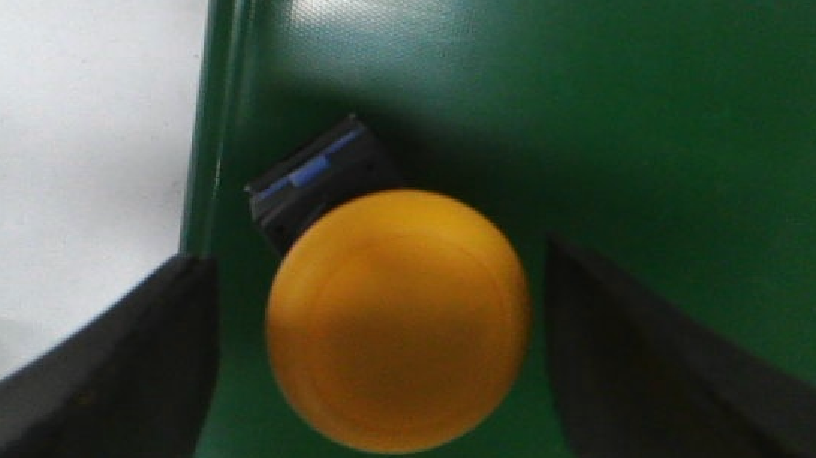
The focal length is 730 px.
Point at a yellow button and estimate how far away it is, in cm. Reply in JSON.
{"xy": [400, 310], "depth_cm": 11.7}
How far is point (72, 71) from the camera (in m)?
0.229
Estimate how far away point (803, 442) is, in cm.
6.7
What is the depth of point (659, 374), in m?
0.089
